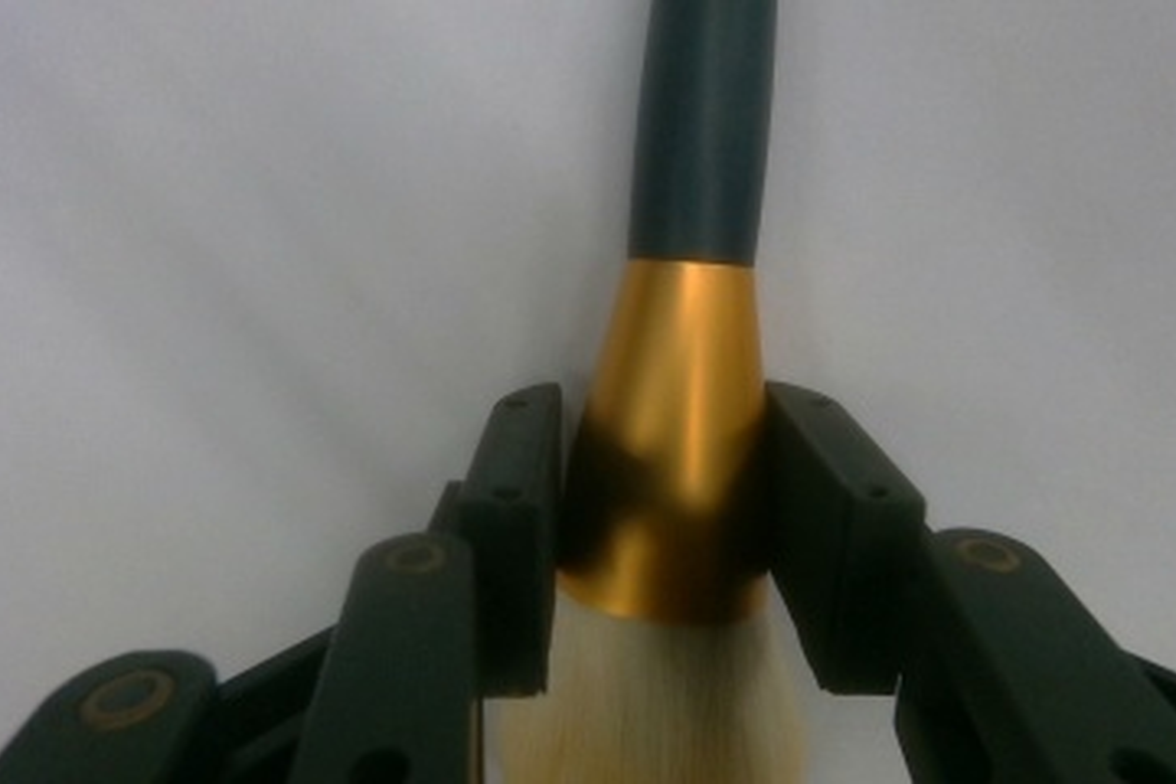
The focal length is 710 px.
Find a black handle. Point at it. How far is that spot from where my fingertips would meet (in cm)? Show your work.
Where the fingertips would meet: at (652, 433), depth ≈ 11.2 cm
Black handle: at (710, 40), depth ≈ 8.1 cm
Ahead = object depth - fingertip depth = 8.1 - 11.2 = -3.1 cm
Right of the fingertips ≈ 0.4 cm
Down from the fingertips ≈ -4.7 cm
Straight-line distance = sqrt(ahead^2 + right^2 + down^2) = sqrt((-3.1)^2 + 0.4^2 + (-4.7)^2) = 5.6 cm
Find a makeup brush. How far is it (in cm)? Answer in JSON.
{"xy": [668, 707], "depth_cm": 7.8}
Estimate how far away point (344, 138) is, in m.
0.105
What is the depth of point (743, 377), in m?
0.085
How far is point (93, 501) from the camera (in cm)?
12.1
